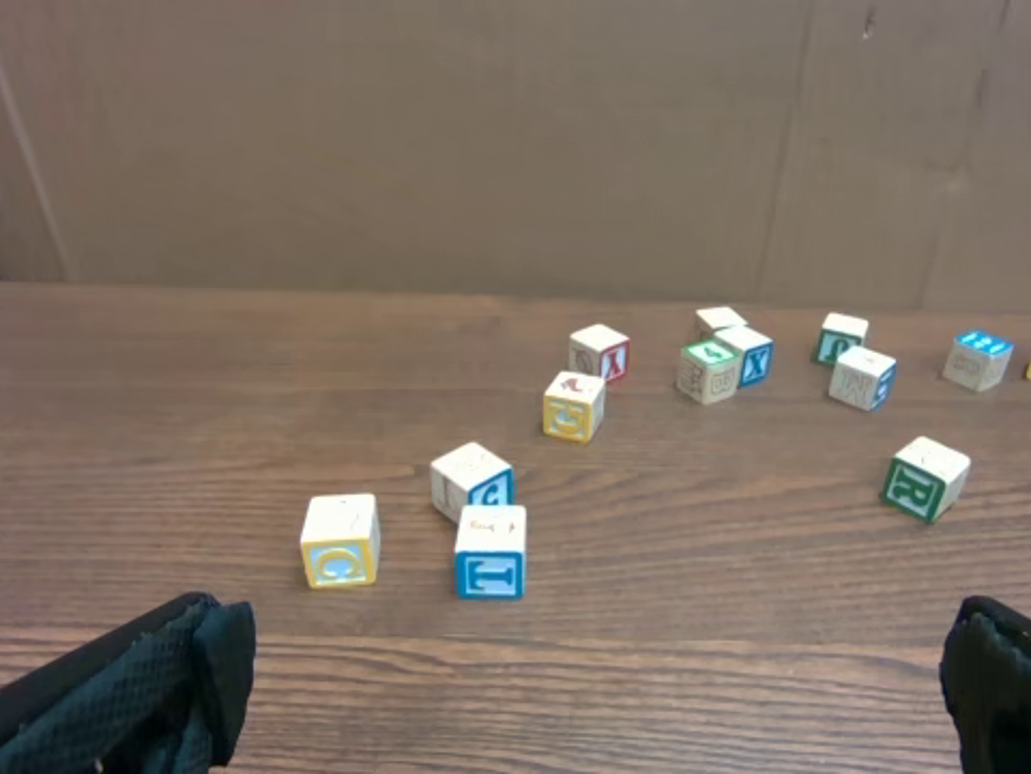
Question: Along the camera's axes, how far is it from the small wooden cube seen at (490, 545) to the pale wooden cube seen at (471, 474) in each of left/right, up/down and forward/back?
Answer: left by 1.4 cm; up by 2.6 cm; forward by 4.1 cm

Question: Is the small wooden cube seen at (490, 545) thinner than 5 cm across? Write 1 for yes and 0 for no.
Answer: 1

